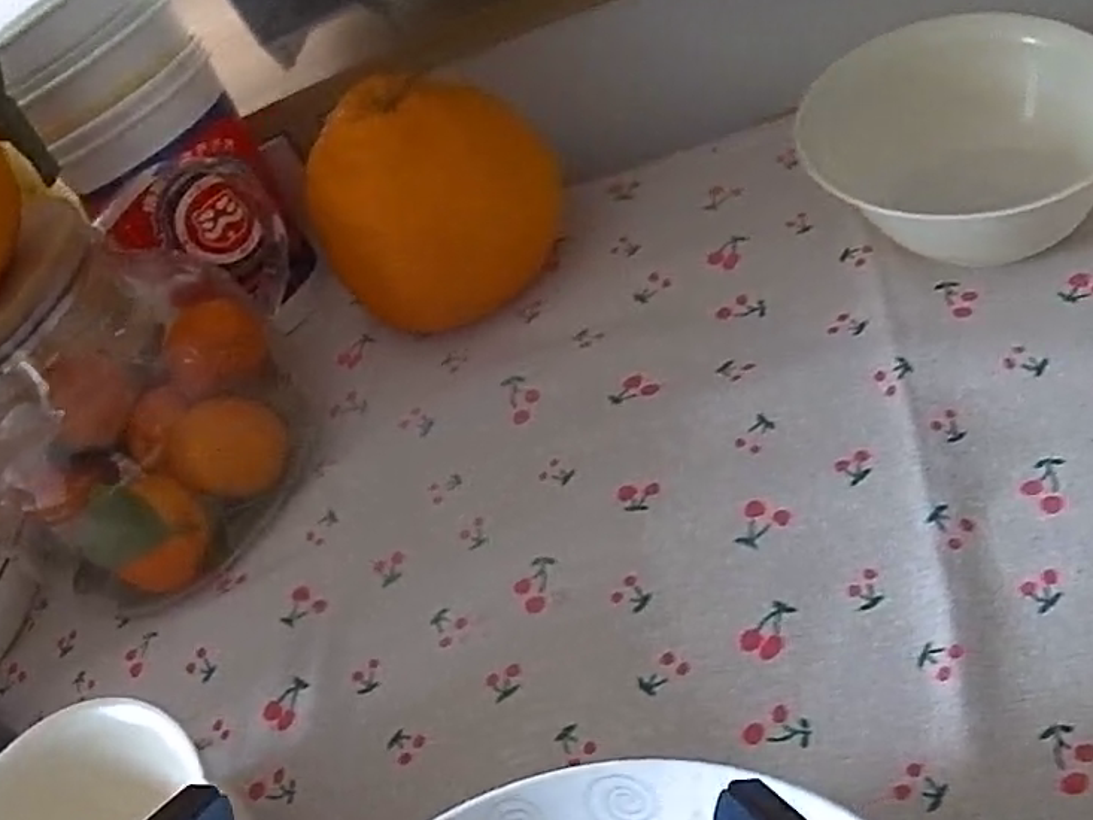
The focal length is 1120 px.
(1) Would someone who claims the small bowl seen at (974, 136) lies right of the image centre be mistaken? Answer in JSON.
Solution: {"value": "no"}
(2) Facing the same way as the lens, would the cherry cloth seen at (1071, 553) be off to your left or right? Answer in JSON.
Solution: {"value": "right"}
